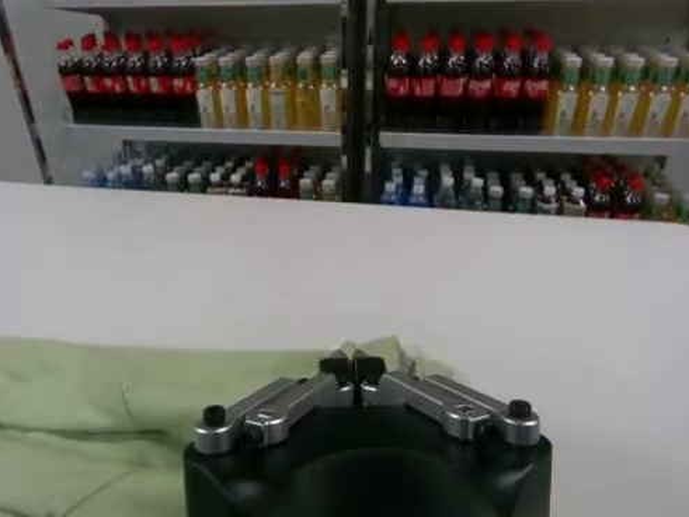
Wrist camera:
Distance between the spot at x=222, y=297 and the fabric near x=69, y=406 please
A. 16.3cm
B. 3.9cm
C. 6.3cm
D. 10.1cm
A.
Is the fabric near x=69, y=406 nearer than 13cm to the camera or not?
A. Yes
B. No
B.
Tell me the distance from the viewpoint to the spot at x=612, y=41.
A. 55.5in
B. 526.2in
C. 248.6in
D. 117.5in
A.
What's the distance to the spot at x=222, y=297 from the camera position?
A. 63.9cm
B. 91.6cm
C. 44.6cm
C.
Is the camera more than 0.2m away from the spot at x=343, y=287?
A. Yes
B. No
A.
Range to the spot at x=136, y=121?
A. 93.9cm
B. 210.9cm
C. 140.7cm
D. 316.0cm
C.
